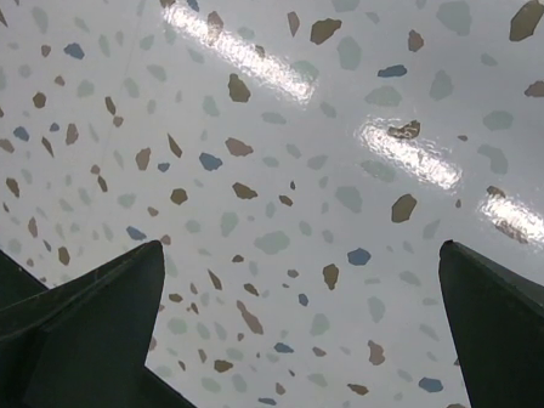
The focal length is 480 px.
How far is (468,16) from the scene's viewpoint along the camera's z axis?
233mm

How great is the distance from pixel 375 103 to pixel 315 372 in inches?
8.02

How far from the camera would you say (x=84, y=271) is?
17.32 inches

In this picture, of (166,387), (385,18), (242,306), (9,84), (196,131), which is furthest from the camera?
(166,387)

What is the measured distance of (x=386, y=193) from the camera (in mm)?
285

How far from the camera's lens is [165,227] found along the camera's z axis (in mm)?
377

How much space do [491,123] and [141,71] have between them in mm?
232

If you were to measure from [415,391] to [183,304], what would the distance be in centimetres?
19.1

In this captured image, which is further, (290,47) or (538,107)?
(290,47)

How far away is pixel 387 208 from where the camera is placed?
28.7cm

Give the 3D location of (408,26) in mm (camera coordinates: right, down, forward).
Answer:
(73, -95, 248)

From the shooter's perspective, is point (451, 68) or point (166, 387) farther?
point (166, 387)

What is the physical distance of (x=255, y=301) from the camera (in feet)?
1.183

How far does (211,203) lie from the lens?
34.8cm

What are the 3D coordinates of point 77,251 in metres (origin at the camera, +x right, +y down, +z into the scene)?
(-0.173, 0.042, 0.437)

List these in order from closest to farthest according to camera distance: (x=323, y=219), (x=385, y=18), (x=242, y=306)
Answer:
(x=385, y=18) < (x=323, y=219) < (x=242, y=306)

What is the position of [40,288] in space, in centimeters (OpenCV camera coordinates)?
(-22.3, 8.1, 47.6)

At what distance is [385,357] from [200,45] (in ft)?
0.793

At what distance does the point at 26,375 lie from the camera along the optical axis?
8.0cm

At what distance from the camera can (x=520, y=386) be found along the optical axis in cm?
9.2

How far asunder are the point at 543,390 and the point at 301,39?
0.236 meters

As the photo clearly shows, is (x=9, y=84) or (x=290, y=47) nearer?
(x=290, y=47)

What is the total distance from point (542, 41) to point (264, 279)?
0.757 ft
